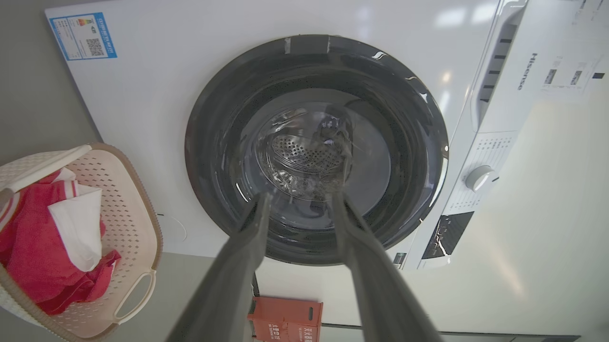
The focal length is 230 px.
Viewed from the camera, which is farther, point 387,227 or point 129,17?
point 387,227

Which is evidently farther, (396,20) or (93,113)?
(93,113)

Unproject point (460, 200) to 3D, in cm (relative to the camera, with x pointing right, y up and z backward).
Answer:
(32.3, -7.4, -47.2)

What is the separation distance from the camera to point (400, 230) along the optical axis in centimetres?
48.6

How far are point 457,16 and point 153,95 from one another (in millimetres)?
509

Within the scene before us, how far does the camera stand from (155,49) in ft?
1.250

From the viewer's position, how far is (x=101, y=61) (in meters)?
0.399

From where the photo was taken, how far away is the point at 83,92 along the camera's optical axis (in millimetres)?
432

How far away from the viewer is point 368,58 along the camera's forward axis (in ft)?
1.117

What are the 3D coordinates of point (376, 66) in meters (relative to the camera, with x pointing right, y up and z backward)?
(0.108, 0.145, -0.344)

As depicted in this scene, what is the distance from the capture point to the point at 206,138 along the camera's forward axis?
0.423 metres

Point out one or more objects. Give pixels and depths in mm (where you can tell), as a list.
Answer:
- orange box [285, 318]
- basket [128, 199]: 438 mm

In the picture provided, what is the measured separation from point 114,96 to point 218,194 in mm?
271

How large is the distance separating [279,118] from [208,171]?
175 mm

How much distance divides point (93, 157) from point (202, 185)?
0.184m

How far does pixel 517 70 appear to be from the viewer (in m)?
0.337

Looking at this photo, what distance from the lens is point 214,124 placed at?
0.411 m
